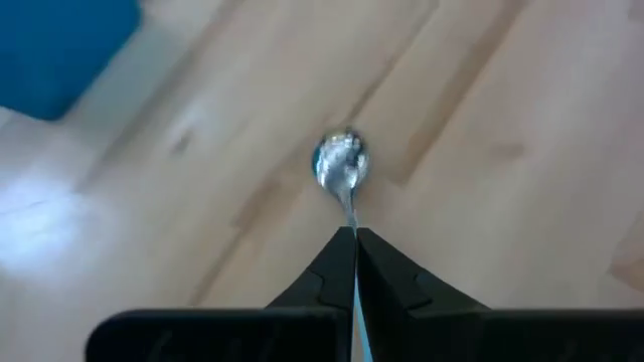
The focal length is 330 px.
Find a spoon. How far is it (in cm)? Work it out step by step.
Position in the image: (340, 155)
Endpoints: (313, 173), (362, 182)
Span in pixels = √((362 - 313)² + (182 - 173)²) = 50 px
True span ≈ 2.5 cm
Distance = focal length × true span / span in pixels = 330 × 2.5 / 50 = 16.5 cm
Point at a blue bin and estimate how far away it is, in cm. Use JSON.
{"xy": [63, 35], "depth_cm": 20.3}
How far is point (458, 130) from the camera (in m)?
0.17
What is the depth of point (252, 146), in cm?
18.8
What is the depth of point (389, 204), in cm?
16.0
